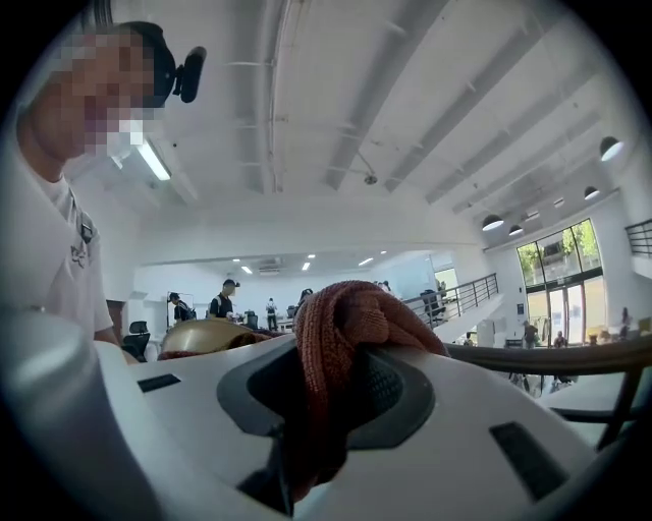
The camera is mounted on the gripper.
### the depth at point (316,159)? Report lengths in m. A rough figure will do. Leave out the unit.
2.4

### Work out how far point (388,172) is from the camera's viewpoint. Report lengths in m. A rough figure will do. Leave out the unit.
3.0

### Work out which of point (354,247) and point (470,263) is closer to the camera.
point (354,247)

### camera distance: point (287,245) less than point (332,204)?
Yes

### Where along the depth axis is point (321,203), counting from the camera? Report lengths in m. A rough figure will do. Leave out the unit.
3.0

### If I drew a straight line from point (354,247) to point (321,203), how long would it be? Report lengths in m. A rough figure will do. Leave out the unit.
1.1

